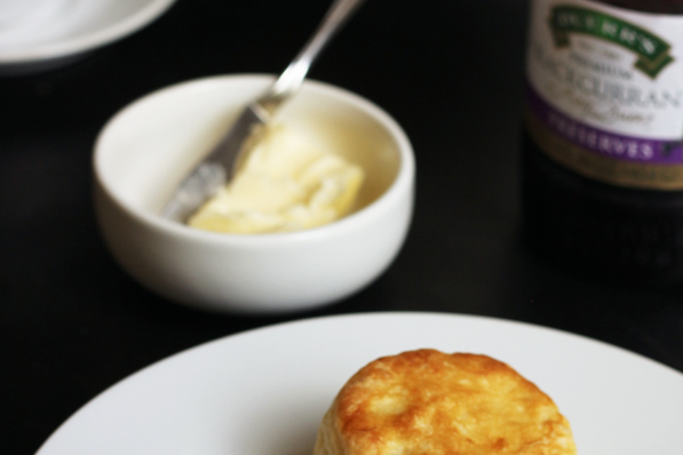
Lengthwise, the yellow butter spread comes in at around 2.0 in.
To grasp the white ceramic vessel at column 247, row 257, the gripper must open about 3.4 in.
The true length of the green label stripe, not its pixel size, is 1.4 in.
